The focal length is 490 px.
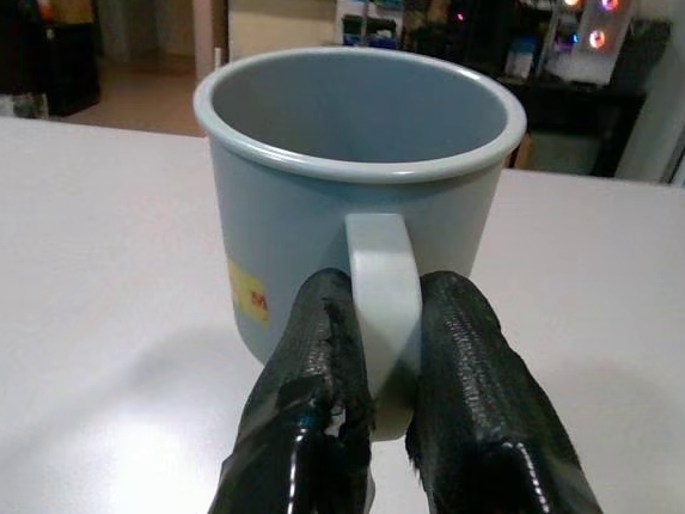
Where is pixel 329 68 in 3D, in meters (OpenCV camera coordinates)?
(-0.004, -0.058, 0.147)

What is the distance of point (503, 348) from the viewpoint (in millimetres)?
69

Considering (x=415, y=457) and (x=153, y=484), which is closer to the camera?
(x=415, y=457)

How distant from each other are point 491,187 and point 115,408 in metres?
0.287

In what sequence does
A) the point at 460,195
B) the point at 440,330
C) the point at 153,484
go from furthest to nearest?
1. the point at 153,484
2. the point at 460,195
3. the point at 440,330

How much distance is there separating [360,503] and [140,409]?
0.927 ft

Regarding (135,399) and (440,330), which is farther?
(135,399)

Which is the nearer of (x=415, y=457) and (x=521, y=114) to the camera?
(x=415, y=457)

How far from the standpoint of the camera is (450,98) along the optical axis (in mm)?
143

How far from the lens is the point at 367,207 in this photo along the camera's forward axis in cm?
9.7

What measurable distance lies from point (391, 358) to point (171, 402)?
277mm

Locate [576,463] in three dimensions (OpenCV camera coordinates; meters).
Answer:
(0.029, 0.026, 0.061)

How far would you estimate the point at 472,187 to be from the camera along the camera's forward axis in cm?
10.5

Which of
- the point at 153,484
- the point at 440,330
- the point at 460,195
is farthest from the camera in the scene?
the point at 153,484

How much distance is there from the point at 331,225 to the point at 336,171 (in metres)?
0.013

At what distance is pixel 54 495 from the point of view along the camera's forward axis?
25.6 cm

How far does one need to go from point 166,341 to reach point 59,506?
0.431 feet

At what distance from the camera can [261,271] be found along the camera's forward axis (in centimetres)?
12.1

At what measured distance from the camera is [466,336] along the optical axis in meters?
0.070

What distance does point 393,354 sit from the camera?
7.8 cm

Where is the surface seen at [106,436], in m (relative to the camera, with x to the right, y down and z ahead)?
(-0.140, 0.107, 0.290)

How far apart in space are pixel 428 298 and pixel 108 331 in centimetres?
34.8

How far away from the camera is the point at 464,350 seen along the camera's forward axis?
6.8cm
